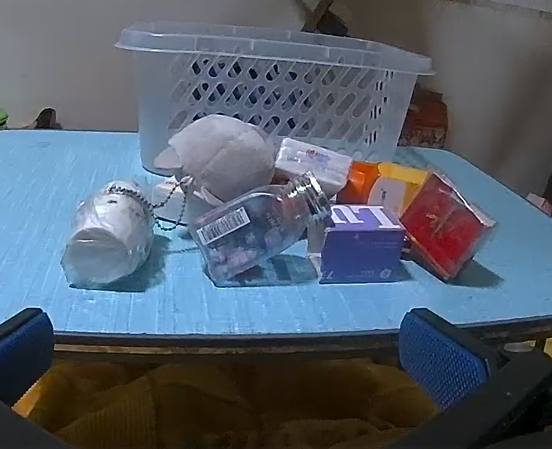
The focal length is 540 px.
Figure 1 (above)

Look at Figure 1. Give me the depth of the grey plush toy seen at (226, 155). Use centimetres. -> 32.2
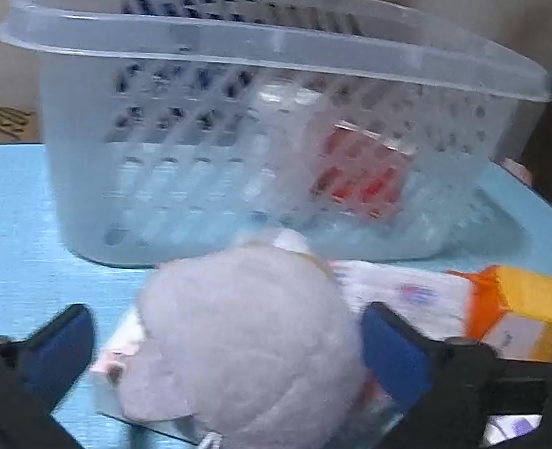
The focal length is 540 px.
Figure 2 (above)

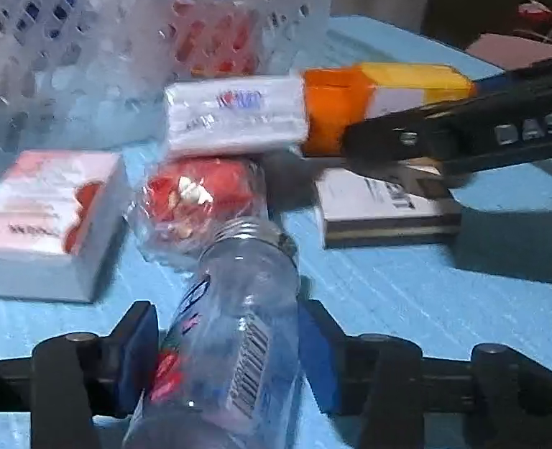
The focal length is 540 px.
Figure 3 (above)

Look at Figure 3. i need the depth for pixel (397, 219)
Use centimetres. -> 19.7
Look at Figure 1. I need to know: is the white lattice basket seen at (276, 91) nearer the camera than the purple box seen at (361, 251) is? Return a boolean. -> False
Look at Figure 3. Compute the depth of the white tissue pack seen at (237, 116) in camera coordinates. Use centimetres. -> 17.8
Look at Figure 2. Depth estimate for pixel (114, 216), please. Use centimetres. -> 23.8
